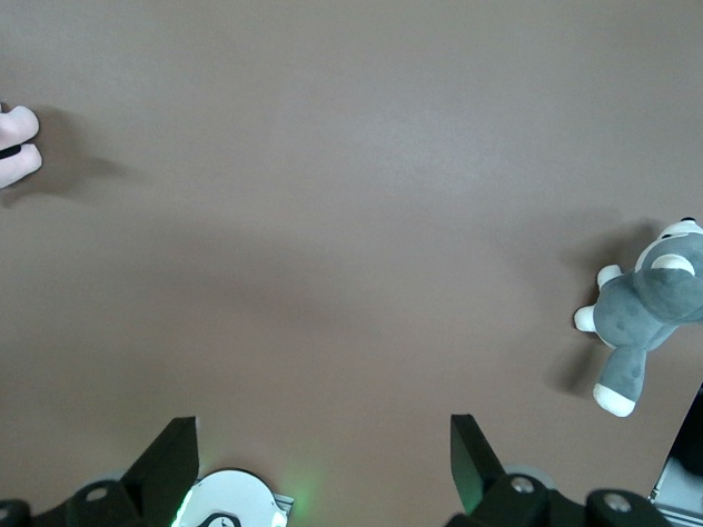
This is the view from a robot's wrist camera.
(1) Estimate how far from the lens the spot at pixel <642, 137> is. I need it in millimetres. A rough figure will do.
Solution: It's 625 millimetres away.
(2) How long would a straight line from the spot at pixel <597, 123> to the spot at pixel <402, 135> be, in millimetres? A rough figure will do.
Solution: Best guess: 286 millimetres.
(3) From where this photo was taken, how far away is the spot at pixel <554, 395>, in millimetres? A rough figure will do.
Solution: It's 699 millimetres away.
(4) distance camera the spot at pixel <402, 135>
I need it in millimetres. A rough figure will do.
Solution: 626 millimetres or so.
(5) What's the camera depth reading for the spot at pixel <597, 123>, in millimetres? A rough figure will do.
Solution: It's about 622 millimetres away.
